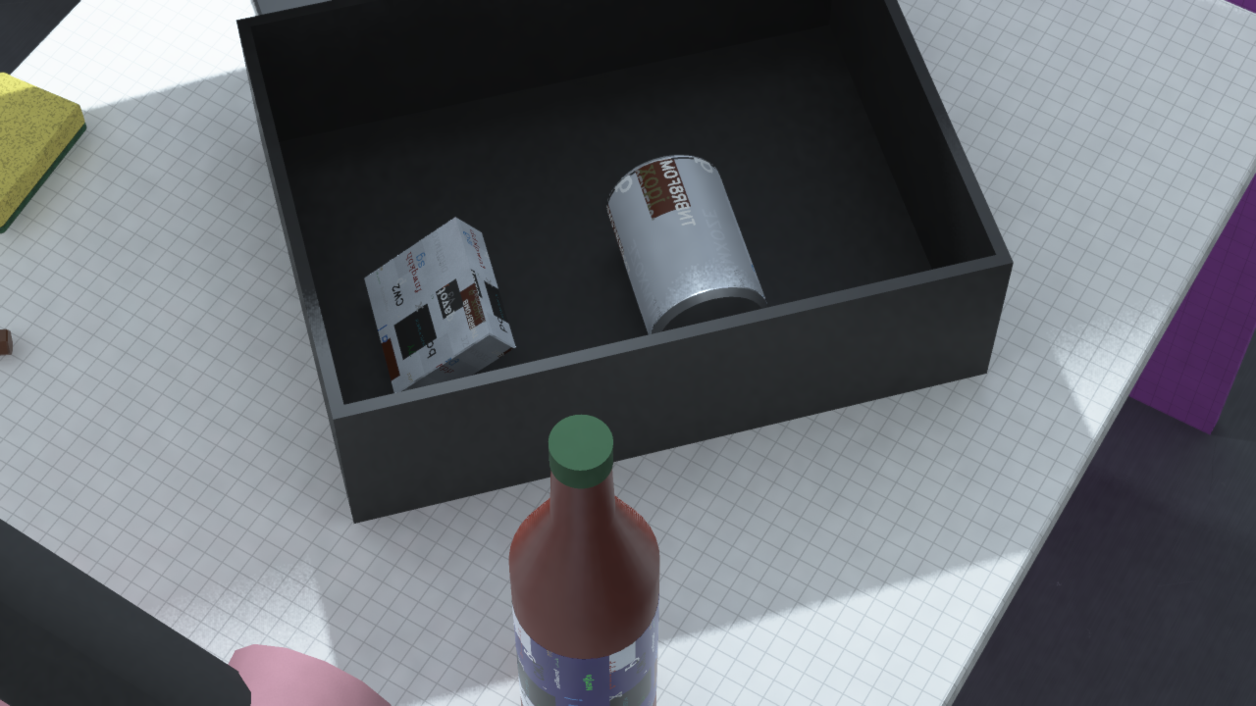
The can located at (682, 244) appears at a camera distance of 1.42 m.
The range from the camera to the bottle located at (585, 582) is 1.15 m.
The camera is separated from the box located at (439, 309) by 1.43 m.
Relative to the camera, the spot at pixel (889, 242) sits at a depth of 1.52 m.
